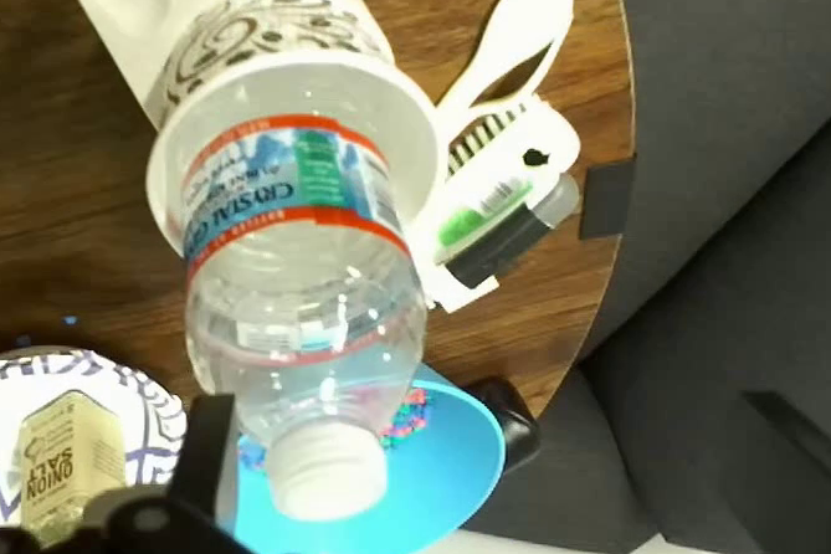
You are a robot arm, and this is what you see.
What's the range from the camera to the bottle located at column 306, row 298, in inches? 8.6 inches from the camera.
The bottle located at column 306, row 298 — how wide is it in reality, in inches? About 2.4 inches, judging by the image.
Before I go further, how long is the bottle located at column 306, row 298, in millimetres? Around 112 millimetres, longest side.
